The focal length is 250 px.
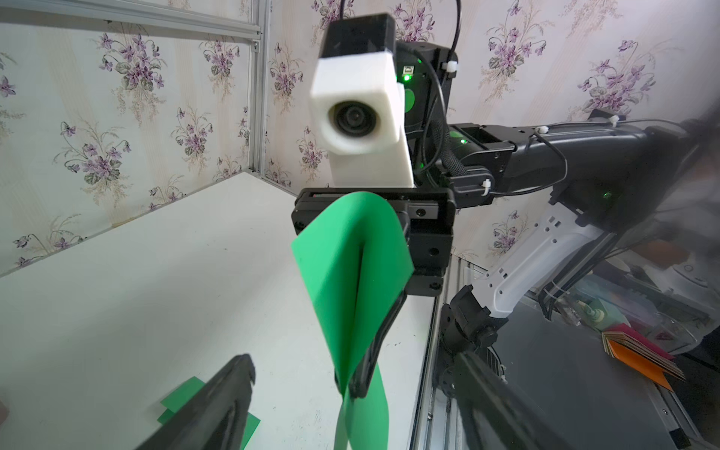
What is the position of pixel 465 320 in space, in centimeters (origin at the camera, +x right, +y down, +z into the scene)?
(20.6, 17.4, 47.4)

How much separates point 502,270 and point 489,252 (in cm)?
37.2

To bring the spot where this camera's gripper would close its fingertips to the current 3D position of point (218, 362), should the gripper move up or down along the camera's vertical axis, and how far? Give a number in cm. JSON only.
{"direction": "down", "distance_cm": 16.2}

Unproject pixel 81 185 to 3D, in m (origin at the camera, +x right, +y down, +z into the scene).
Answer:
(-0.544, -0.067, 0.499)

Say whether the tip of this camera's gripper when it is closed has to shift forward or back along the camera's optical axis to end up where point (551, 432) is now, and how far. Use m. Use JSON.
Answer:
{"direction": "back", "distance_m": 0.036}

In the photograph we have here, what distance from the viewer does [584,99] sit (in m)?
0.544

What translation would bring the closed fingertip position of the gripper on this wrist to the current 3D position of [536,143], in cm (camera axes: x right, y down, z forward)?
(17.8, -12.2, 15.3)

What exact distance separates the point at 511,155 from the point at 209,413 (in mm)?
276

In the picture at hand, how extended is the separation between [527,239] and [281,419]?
0.462m

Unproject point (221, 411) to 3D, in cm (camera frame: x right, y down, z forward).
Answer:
(-4.0, 5.3, 7.5)

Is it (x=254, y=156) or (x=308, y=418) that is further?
(x=254, y=156)

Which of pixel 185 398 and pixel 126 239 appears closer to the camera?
pixel 185 398

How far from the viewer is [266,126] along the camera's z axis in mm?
886

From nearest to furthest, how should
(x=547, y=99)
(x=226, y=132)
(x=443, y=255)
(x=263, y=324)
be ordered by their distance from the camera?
(x=443, y=255) < (x=263, y=324) < (x=547, y=99) < (x=226, y=132)

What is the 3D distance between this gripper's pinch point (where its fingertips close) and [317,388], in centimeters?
38.6

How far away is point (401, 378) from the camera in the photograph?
0.464 meters

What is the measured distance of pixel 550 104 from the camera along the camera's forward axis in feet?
1.873

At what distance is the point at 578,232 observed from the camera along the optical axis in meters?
0.348

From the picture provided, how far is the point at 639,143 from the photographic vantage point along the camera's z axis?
0.892ft

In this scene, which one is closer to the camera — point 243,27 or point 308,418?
point 308,418

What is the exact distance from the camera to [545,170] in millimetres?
260

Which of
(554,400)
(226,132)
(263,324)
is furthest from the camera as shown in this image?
(226,132)

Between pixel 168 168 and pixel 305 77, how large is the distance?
44.6cm

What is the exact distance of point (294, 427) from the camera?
368 millimetres

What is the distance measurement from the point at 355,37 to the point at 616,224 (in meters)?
0.398

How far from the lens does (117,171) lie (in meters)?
0.549

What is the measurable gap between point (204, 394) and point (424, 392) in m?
0.480
